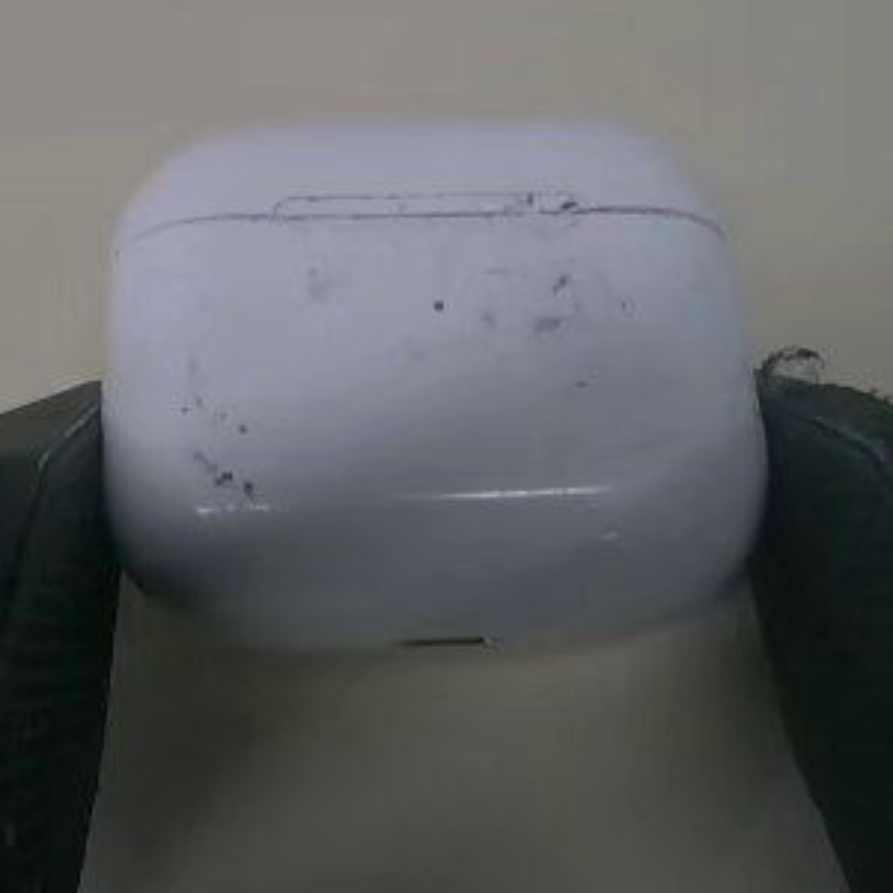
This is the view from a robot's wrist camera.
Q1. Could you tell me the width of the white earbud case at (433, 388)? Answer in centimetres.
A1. Roughly 5 centimetres.

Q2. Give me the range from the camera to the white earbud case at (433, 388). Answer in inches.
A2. Roughly 3 inches.

